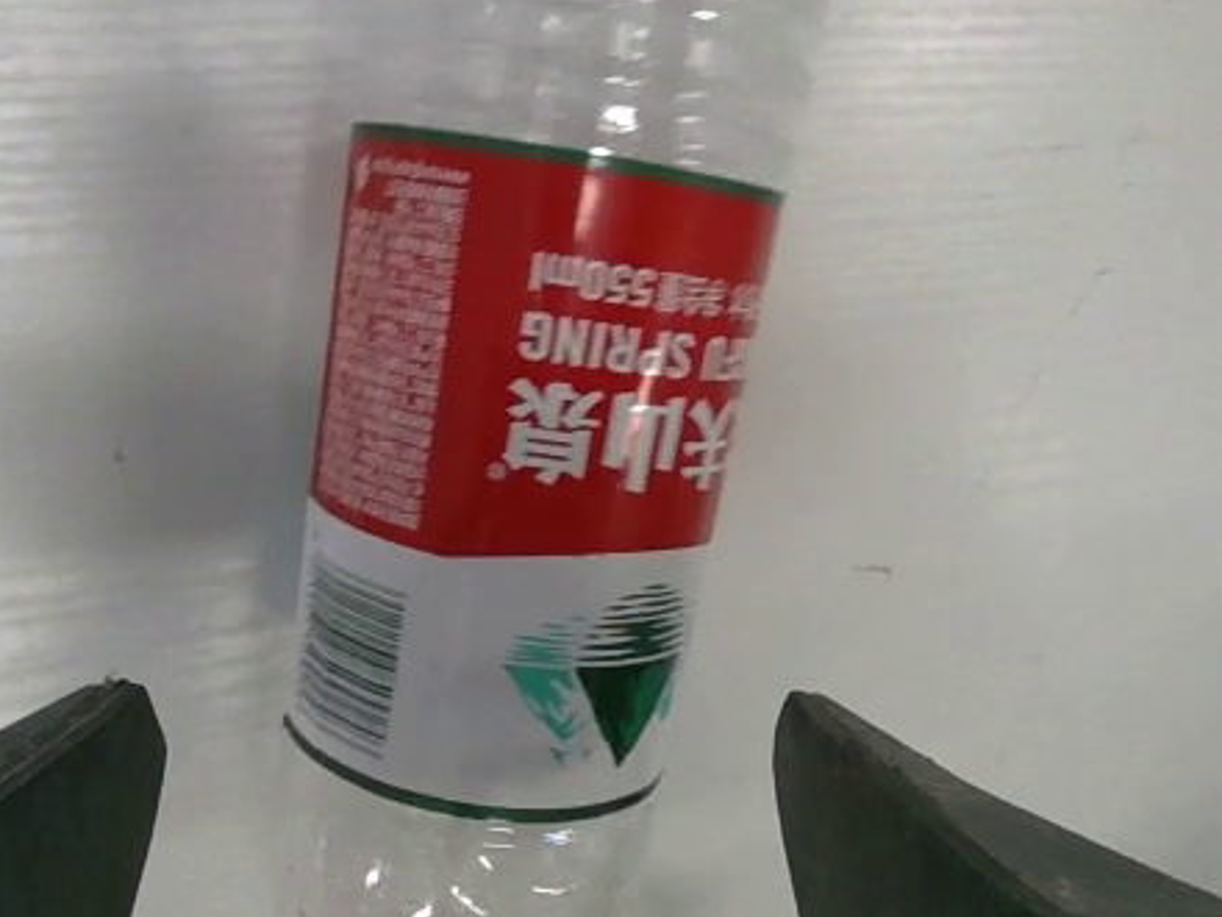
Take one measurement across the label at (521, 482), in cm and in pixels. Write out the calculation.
Actual size ~ 5.9 cm
Edges: (316, 453), (715, 510)
Size in pixels = sqrt((715 - 316)**2 + (510 - 453)**2) = 403 px
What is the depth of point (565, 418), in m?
0.160
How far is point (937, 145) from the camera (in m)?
0.224
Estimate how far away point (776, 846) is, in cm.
26.6
